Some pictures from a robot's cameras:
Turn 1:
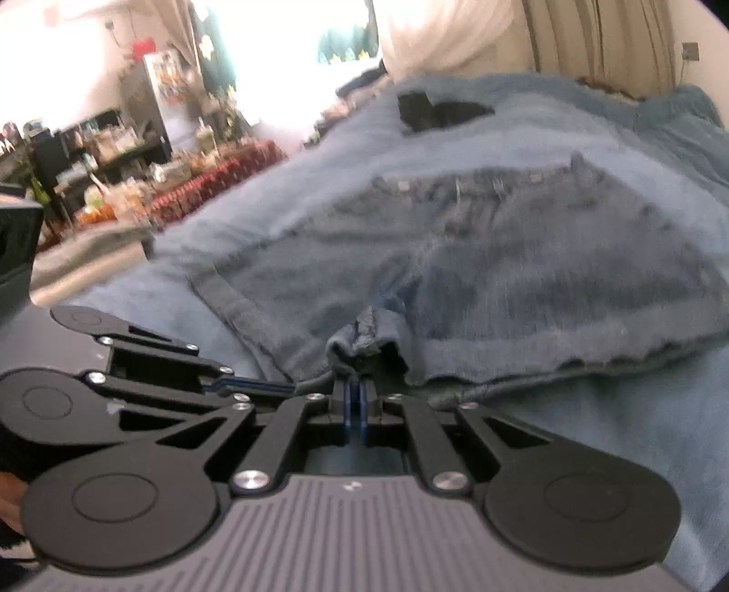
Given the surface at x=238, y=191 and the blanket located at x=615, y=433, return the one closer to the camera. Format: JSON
{"result": "blanket located at x=615, y=433"}

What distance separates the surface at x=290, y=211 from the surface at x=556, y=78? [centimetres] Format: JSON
{"result_cm": 134.5}

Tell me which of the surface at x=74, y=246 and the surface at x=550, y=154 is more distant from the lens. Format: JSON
{"result": "surface at x=550, y=154"}

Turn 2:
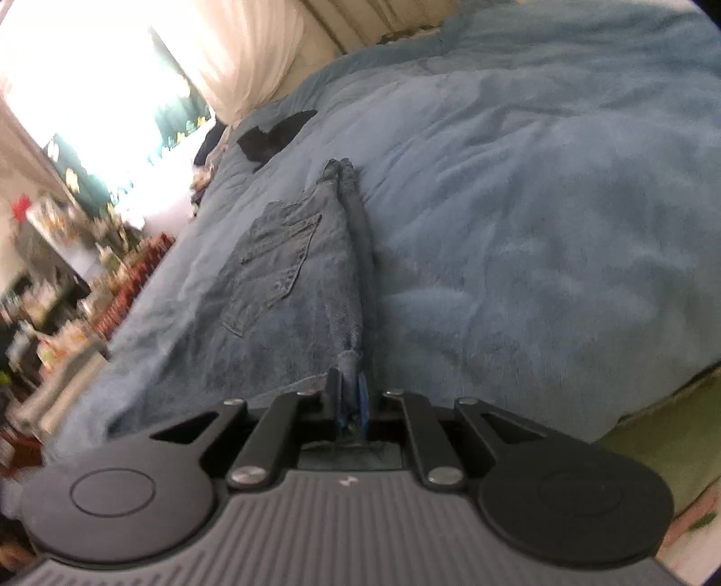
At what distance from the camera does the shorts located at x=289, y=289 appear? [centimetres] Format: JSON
{"result_cm": 26.3}

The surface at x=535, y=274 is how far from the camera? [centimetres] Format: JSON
{"result_cm": 15.4}

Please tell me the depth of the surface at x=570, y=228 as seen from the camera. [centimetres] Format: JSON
{"result_cm": 15.2}

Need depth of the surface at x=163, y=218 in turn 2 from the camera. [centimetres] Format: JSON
{"result_cm": 237.6}

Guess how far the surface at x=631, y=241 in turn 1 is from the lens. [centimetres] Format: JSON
{"result_cm": 18.4}

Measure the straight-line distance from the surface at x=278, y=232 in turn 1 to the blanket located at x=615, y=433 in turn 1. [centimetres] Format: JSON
{"result_cm": 41.9}

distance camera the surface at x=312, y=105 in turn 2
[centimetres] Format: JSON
{"result_cm": 124.4}

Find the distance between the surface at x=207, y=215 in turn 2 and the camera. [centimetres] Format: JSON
{"result_cm": 88.8}

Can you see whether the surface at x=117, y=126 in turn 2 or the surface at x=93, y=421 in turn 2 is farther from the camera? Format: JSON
{"result": "surface at x=117, y=126 in turn 2"}

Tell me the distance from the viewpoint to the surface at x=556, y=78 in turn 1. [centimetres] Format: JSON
{"result_cm": 100.9}

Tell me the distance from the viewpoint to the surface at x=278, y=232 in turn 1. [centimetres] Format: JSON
{"result_cm": 43.4}

